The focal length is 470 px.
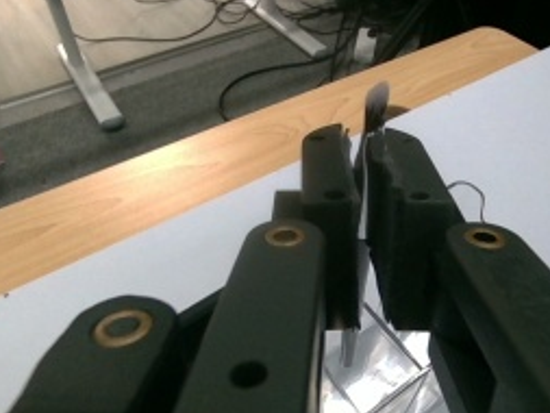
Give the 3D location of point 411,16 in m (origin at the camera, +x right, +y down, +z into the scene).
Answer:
(0.426, -0.591, 1.428)

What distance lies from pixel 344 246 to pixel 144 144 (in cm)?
139.0

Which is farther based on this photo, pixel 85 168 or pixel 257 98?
pixel 257 98

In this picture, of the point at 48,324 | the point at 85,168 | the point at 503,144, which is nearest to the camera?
the point at 48,324

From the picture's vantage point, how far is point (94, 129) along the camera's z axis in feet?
4.777

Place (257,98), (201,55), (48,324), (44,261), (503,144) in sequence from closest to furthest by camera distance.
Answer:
(48,324), (44,261), (503,144), (257,98), (201,55)

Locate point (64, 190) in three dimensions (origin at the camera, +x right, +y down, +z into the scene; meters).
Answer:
(-0.166, -0.013, 0.398)

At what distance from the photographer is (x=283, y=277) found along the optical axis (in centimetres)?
7.0

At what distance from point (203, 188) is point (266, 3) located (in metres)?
1.655

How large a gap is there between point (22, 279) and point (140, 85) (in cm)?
138.0

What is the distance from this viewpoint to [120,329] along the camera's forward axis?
0.065 m

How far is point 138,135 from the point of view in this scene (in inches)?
56.59

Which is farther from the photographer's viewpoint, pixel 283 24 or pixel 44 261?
pixel 283 24

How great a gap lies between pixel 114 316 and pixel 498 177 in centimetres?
36.8

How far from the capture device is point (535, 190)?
0.359 metres

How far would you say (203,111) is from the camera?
1523 mm

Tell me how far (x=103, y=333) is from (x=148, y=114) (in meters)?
1.518

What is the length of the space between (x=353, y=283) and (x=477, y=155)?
1.123 ft

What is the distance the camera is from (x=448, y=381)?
79mm

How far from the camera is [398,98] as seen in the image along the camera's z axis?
479 millimetres

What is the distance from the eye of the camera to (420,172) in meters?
0.093

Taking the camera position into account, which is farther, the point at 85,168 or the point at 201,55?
the point at 201,55

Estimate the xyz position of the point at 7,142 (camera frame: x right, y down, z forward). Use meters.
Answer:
(-0.745, -0.180, 1.419)
